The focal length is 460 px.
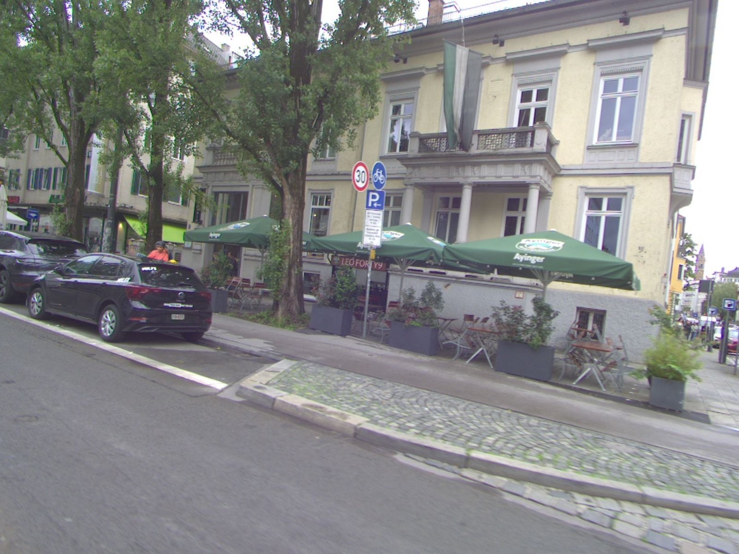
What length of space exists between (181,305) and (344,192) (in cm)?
1281

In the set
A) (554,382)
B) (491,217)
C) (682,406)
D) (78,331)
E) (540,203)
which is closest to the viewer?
(682,406)

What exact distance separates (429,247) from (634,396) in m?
4.75

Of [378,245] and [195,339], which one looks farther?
[378,245]

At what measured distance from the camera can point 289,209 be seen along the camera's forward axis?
41.2 ft

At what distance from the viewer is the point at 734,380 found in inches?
472

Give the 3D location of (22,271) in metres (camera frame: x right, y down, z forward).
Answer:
(-7.53, -0.11, 10.49)

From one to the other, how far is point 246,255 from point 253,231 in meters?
8.16

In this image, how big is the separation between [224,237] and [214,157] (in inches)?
438

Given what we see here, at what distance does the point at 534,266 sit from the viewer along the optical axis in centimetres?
827

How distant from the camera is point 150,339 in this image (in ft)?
27.8

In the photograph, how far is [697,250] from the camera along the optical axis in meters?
57.8

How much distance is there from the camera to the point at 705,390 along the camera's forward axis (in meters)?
9.48

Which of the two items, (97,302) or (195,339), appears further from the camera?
(195,339)

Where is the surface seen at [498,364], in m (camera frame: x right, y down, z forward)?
(2.48, 1.61, 8.58)

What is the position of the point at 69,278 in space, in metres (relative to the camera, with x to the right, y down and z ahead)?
(-5.56, 0.04, 8.88)

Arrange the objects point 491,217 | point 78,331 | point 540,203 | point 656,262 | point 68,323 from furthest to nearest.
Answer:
point 491,217 → point 540,203 → point 656,262 → point 68,323 → point 78,331

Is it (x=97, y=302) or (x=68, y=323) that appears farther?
(x=68, y=323)

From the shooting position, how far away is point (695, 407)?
7.25 m

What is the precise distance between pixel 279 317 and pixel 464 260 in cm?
565

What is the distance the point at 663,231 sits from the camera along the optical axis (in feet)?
42.6

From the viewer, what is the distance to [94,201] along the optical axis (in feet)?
108

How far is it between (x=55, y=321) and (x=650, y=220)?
1522 centimetres
